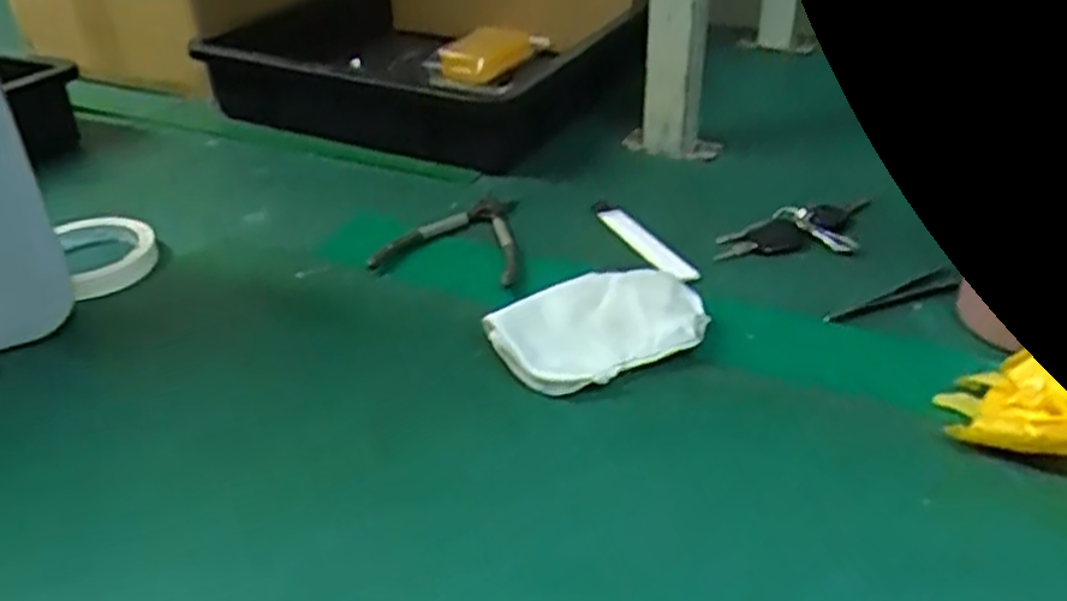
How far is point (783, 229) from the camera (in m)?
0.649
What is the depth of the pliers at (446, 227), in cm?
65.5
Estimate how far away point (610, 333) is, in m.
0.528
